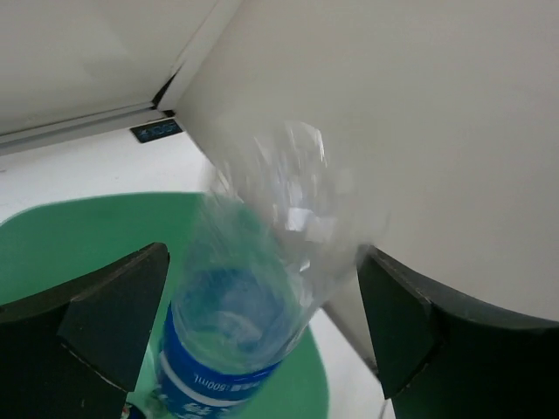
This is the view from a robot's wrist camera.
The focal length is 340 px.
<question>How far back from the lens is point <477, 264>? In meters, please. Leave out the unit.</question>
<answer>0.556</answer>
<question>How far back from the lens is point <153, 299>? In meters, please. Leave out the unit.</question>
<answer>0.134</answer>
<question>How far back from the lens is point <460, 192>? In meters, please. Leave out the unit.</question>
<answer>0.528</answer>
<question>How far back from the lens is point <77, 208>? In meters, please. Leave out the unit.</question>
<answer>0.211</answer>
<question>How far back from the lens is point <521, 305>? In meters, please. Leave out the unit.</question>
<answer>0.542</answer>
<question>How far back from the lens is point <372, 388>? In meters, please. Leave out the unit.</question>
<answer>0.663</answer>
